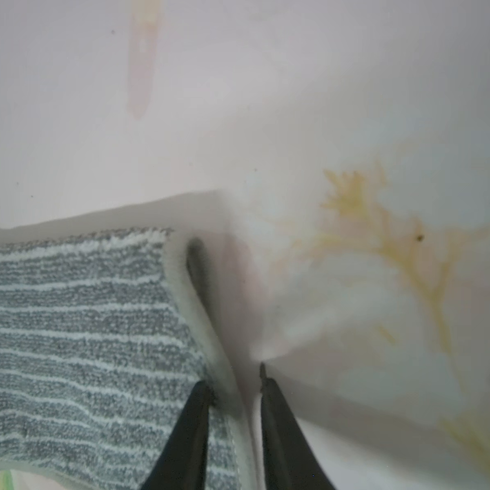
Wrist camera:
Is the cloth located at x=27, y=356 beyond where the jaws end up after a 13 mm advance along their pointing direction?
Yes
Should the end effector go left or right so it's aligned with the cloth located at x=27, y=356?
left
